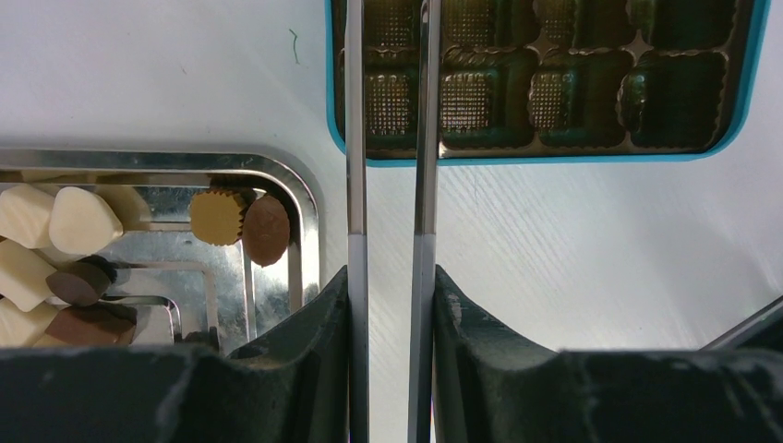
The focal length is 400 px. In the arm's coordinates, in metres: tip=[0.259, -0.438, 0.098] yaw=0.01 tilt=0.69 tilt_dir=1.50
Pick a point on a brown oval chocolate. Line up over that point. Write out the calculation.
Brown oval chocolate: pixel (268, 225)
Where the gripper would land: (383, 227)
Gap right in the picture ≈ -0.061 m
Gap up in the picture ≈ 0.006 m
Picture right, in the arm's axes = (cos(yaw), sin(yaw)) = (cos(0.01), sin(0.01)) = (1.000, 0.010)
Picture up, in the arm's axes = (-sin(yaw), cos(yaw)) = (-0.010, 1.000)
Move = gap right · picture right + gap up · picture up = -0.061 · (1.000, 0.010) + 0.006 · (-0.010, 1.000) = (-0.061, 0.005) m
Target = tip + move = (0.259, -0.438) + (-0.061, 0.005) = (0.198, -0.433) m
Distance to move = √((-0.061)² + 0.005²) = 0.061 m
Lined up to begin with (within 0.02 m)? 0.061 ≥ 0.02, so no
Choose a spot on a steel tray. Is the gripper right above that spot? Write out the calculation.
Steel tray: pixel (205, 297)
Where the gripper would land: (383, 227)
Gap right in the picture ≈ -0.104 m
Gap up in the picture ≈ -0.040 m
Picture right, in the arm's axes = (cos(yaw), sin(yaw)) = (cos(0.01), sin(0.01)) = (1.000, 0.010)
Picture up, in the arm's axes = (-sin(yaw), cos(yaw)) = (-0.010, 1.000)
Move = gap right · picture right + gap up · picture up = -0.104 · (1.000, 0.010) + (-0.040) · (-0.010, 1.000) = (-0.104, -0.041) m
Target = tip + move = (0.259, -0.438) + (-0.104, -0.041) = (0.155, -0.479) m
Distance to move = √((-0.104)² + (-0.041)²) = 0.112 m
Lined up (within 0.02 m)? 0.112 ≥ 0.02, so no
